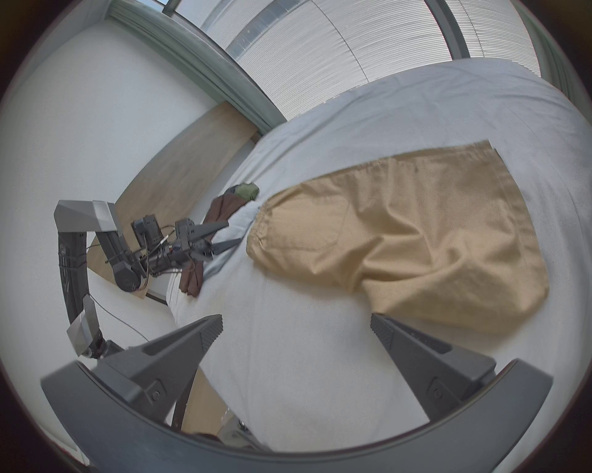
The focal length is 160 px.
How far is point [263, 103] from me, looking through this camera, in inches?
The depth is 39.6 inches.

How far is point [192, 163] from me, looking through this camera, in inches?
The depth is 34.0 inches.

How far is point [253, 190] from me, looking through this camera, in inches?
The depth is 20.8 inches.

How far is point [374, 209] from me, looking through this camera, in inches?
The depth is 7.9 inches.

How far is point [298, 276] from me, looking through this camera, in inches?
The depth is 8.8 inches.

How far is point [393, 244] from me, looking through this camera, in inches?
The depth is 5.7 inches.

